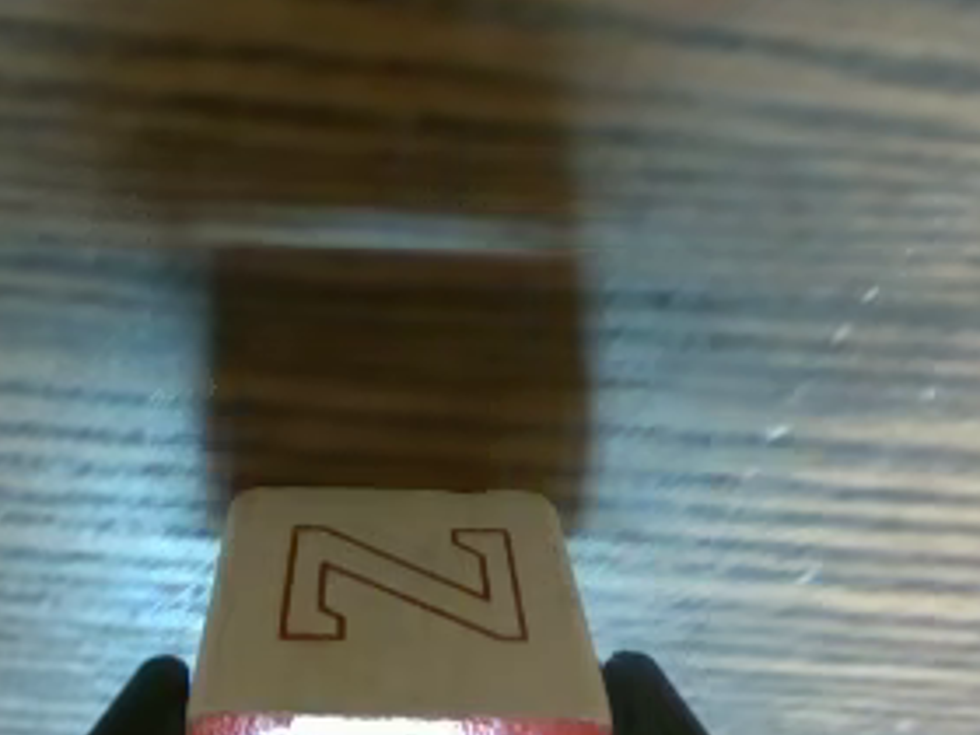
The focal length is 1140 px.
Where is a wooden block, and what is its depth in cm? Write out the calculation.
Pixel: (393, 701)
Edges: (190, 719), (607, 719)
Size in pixels = 607 − 190 = 417 px
Physical size ≈ 2.8 cm
Distance = focal length × physical size ÷ size in pixels = 1140 × 2.8 ÷ 417 = 7.7 cm
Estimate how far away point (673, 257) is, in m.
0.093
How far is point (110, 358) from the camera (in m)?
0.098
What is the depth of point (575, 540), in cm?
10.8
